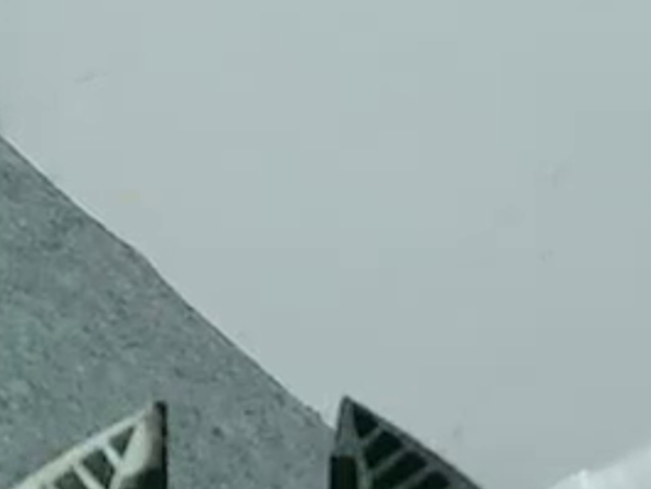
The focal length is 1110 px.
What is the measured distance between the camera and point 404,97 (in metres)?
0.454

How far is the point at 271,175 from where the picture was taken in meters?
0.474

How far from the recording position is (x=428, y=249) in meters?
0.478

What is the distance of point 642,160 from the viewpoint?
0.448 meters

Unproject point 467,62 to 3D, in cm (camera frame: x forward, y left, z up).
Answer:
(44.6, -5.6, 7.2)

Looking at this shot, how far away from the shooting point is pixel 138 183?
482 millimetres

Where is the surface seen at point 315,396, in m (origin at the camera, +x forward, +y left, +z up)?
(0.508, 0.004, -0.069)

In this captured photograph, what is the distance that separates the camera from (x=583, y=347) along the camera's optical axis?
0.482m

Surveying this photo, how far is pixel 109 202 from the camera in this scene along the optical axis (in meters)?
0.487

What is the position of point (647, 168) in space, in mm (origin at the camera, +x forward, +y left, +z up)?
(449, -127, 30)

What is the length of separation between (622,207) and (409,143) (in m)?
0.089

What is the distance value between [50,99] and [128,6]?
0.054 m

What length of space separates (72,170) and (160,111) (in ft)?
0.161

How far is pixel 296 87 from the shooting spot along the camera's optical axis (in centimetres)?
46.0

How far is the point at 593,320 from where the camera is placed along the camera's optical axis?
47.6 centimetres
